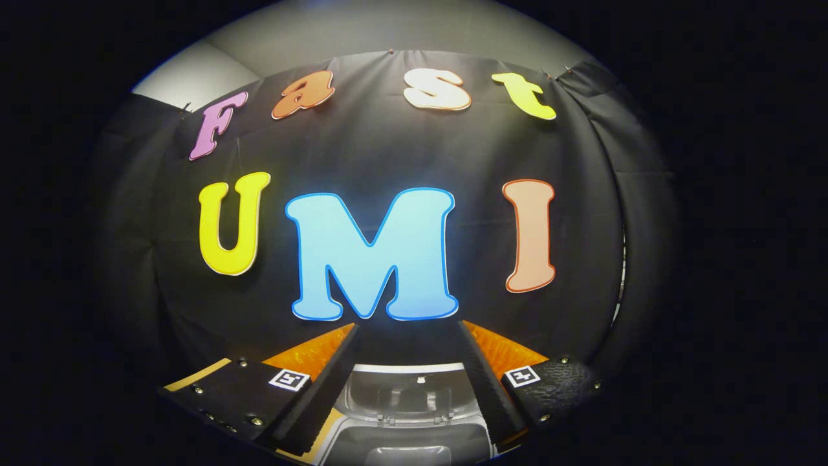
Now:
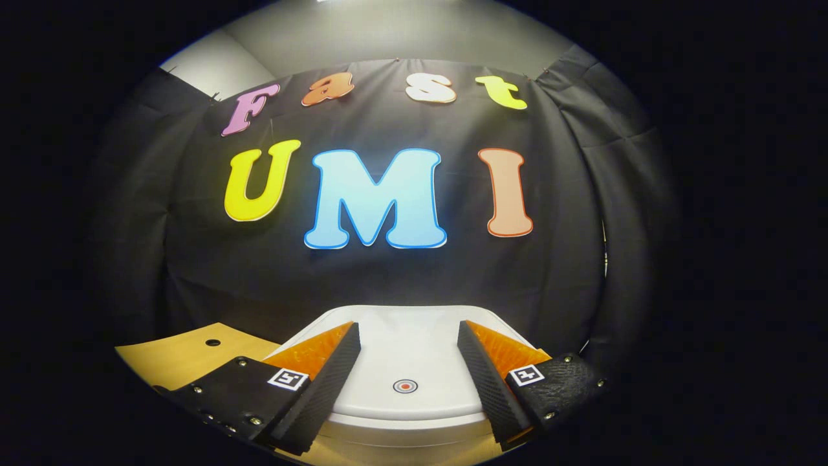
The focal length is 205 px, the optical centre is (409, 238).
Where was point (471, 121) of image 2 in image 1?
[492, 137]
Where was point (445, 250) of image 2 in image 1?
[456, 317]
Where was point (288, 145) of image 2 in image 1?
[256, 179]
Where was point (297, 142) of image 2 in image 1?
[266, 176]
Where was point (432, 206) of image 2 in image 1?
[442, 270]
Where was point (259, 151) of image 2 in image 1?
[225, 186]
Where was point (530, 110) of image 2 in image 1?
[559, 120]
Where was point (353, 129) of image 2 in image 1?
[336, 153]
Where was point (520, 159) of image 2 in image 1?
[550, 192]
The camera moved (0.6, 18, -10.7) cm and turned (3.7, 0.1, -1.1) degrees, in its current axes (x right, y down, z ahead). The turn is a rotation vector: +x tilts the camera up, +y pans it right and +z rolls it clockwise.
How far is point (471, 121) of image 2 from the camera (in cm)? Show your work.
Match in image 1: (492, 137)
Lens distortion: too large to triangulate
Depth by eye ≈ 53.4 cm
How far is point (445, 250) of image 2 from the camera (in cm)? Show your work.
Match in image 1: (456, 317)
Lens distortion: too large to triangulate
Depth by eye ≈ 48.8 cm
